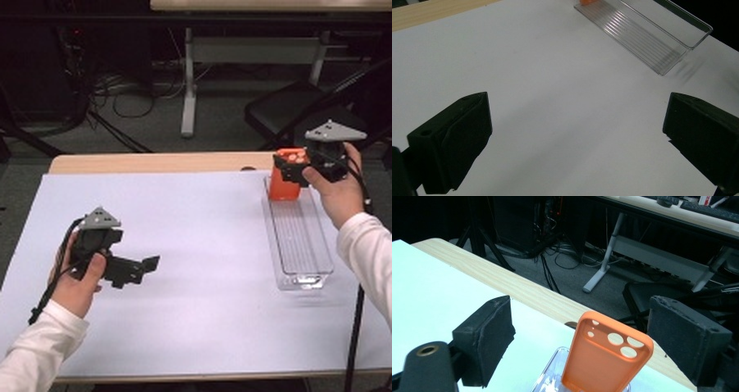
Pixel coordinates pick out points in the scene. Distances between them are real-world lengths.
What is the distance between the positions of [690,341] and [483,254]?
172.9 centimetres

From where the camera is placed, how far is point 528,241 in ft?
5.250

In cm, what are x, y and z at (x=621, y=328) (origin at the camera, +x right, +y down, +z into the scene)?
(5.1, 3.2, 16.2)

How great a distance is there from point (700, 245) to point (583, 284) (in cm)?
107.7

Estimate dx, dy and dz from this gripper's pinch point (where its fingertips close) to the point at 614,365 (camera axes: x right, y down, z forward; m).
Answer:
(0.048, 0.075, 0.088)

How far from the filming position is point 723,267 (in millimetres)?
1403

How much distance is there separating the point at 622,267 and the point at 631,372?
185.0 centimetres

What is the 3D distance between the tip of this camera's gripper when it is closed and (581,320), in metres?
0.068

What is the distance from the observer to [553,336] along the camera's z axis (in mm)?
335

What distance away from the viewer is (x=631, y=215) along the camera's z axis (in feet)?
2.756

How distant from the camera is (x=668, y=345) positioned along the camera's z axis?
8.4 cm

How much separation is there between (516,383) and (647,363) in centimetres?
24.9

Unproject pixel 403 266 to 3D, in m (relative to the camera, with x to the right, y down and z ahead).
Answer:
(-0.383, -0.064, 0.417)

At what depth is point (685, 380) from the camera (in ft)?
1.087

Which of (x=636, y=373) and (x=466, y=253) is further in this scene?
(x=466, y=253)

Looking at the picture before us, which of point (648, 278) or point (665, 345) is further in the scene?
point (648, 278)

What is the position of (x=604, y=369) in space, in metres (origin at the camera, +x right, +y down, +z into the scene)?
(0.047, 0.091, 0.212)

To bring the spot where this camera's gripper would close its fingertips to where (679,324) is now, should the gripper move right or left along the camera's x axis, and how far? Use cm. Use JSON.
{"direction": "right", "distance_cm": 4.0}

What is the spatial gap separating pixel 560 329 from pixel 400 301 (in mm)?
316

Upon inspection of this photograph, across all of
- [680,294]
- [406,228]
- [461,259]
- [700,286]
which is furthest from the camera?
[700,286]

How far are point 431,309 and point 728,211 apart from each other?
149.8 cm

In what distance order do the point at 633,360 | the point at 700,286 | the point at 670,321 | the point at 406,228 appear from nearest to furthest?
the point at 670,321, the point at 633,360, the point at 406,228, the point at 700,286

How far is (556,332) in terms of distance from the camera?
345mm

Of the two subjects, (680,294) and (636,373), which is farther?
(680,294)

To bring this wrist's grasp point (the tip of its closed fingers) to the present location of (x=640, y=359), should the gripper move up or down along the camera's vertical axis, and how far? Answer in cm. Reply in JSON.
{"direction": "down", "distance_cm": 6.1}

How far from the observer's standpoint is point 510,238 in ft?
5.228

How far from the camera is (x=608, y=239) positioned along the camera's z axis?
5.549 feet
